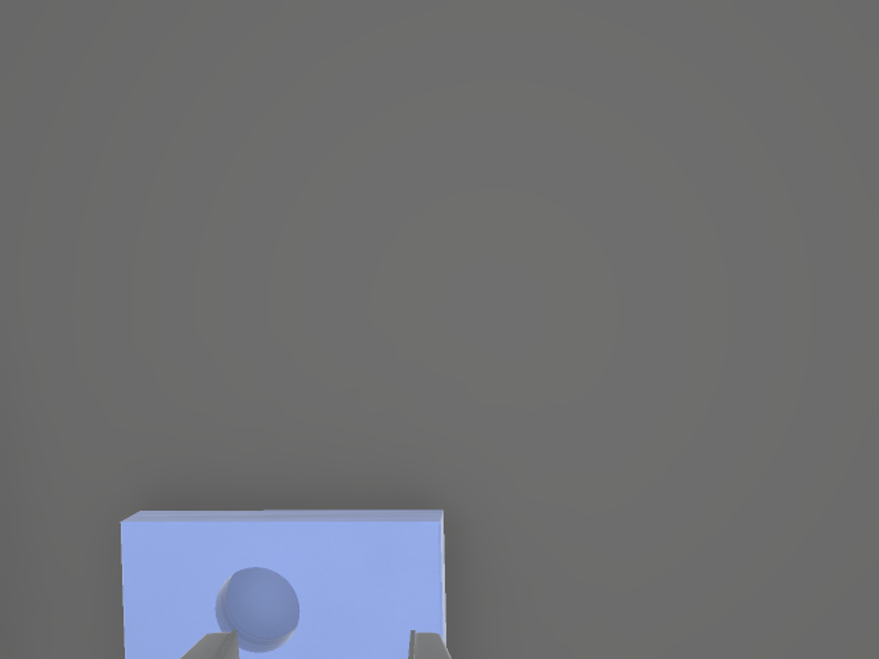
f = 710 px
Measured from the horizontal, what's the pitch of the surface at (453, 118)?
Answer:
approximately 0°
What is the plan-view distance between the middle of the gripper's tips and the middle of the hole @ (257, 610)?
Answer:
approximately 2.1 cm
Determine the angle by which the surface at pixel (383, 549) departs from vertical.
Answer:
approximately 90°
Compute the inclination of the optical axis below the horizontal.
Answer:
approximately 86°
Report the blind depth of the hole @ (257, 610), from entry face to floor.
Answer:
approximately 0.7 cm
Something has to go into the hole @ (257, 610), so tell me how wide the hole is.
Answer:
approximately 1.9 cm
